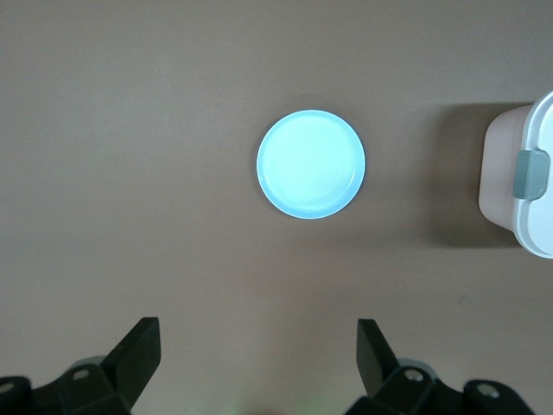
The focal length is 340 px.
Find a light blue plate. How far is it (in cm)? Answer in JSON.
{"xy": [309, 156], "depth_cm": 58.5}
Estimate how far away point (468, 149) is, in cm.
58.5
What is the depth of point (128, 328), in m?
0.647
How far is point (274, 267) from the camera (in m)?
0.625
